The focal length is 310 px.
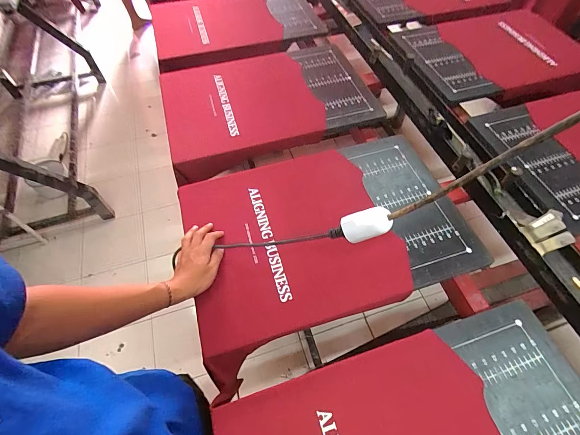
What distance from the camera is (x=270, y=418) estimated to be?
0.50 m

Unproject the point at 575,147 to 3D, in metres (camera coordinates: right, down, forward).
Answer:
(0.826, -0.202, 0.892)

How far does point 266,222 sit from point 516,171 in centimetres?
57.7

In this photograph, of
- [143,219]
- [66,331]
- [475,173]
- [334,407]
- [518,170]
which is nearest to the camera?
[475,173]

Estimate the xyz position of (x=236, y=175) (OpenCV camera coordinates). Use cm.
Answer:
(-13.3, -10.4, 78.2)

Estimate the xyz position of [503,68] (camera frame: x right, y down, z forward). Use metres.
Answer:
(0.921, -0.645, 1.343)

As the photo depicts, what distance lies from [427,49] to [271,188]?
85.1 cm

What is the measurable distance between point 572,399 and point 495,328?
0.14 metres

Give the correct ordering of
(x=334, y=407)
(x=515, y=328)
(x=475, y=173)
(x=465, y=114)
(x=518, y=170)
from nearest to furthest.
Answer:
(x=475, y=173) → (x=334, y=407) → (x=515, y=328) → (x=518, y=170) → (x=465, y=114)

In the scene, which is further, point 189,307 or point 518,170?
point 189,307

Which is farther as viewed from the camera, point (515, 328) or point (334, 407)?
point (515, 328)

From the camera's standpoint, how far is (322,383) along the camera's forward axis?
519 mm

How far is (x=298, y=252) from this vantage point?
0.66m

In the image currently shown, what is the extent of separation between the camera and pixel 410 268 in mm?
637

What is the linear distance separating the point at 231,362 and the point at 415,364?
32.6 cm

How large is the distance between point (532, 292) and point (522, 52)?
3.664 feet

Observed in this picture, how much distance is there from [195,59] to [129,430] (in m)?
1.16

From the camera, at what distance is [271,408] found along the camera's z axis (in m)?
0.51

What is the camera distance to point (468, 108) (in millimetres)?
986

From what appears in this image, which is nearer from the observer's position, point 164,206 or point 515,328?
point 515,328

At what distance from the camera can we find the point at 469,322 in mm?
573

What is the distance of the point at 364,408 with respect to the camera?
0.50m

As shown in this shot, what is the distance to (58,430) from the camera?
0.25 m
